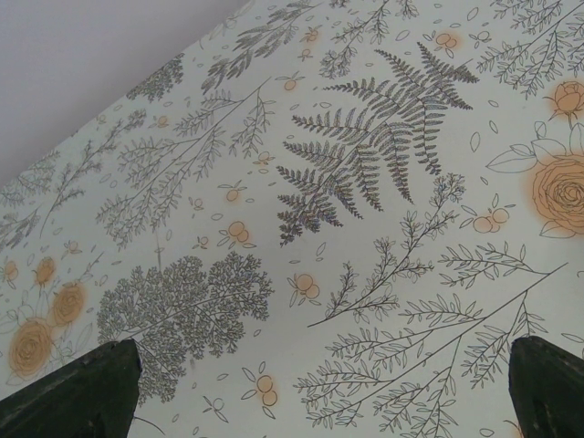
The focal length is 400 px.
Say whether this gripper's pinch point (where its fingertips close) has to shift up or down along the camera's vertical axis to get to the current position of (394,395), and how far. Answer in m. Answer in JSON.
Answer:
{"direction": "down", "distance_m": 0.056}

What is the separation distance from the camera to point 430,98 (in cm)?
23.9

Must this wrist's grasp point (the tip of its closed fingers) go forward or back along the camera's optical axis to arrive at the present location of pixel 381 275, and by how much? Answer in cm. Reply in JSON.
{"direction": "forward", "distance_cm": 12.4}

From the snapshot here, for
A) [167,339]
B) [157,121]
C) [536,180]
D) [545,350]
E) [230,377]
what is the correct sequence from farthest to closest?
[157,121] → [167,339] → [230,377] → [536,180] → [545,350]

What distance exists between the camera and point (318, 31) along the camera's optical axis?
0.28 metres

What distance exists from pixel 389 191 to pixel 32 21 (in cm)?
26.3

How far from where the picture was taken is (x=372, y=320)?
0.21 m

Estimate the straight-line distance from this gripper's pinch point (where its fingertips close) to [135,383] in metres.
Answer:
0.05

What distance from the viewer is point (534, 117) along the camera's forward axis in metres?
0.21

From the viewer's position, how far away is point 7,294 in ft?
1.04

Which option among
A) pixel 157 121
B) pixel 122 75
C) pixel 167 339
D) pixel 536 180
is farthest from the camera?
pixel 122 75

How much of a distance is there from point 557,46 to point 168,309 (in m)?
0.29

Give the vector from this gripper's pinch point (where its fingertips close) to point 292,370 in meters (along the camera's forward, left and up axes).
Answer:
(0.126, 0.007, -0.050)

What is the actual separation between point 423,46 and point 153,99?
0.21 m

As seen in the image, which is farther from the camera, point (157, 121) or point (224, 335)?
point (157, 121)

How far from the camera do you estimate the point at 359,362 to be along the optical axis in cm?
21.0

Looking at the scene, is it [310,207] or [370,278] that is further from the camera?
[310,207]

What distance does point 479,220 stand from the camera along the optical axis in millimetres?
208

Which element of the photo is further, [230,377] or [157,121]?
[157,121]

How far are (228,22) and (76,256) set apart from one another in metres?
0.22

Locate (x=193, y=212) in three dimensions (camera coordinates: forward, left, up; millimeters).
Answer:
(277, 67, 5)

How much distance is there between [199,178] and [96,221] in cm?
9.1

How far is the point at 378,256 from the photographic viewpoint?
222 mm

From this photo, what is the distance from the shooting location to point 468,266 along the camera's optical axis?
0.668 feet

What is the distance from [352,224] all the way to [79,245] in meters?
0.21

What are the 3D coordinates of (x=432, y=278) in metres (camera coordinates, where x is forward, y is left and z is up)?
(0.208, -0.075, -0.032)

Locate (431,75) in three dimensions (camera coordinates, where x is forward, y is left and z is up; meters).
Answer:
(0.243, -0.088, 0.090)
